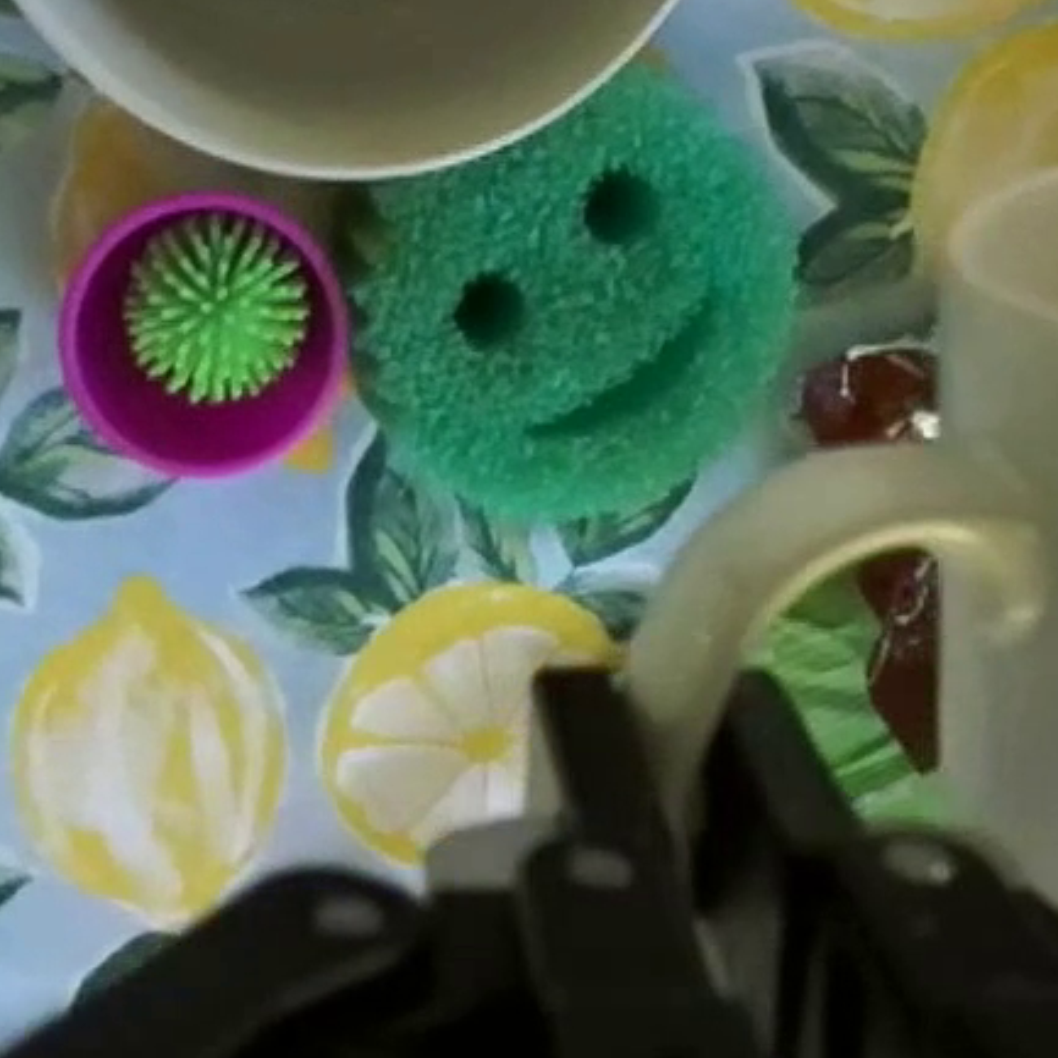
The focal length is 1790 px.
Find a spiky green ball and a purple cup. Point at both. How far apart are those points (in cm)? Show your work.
Spiky green ball: at (211, 311), depth ≈ 36.8 cm
Purple cup: at (191, 438), depth ≈ 38.0 cm
Difference across the image ≈ 2.6 cm
Depth difference = 38.0 − 36.8 = 1.2 cm
Distance = √(difference across the image² + depth difference²) = √(2.6² + 1.2²) = 2.9 cm
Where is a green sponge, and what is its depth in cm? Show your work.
Location: (570, 267)
Opposite edges: (369, 409), (784, 218)
Size in the image = √((784 − 369)² + (409 − 218)²) = 457 px
True size ≈ 9.7 cm
Distance = focal length × true size / size in the image = 1790 × 9.7 / 457 = 38.0 cm
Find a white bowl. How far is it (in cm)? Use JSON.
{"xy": [343, 35], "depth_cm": 36.4}
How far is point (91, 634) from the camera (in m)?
0.422
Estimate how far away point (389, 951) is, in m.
0.116
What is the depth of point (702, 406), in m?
0.390
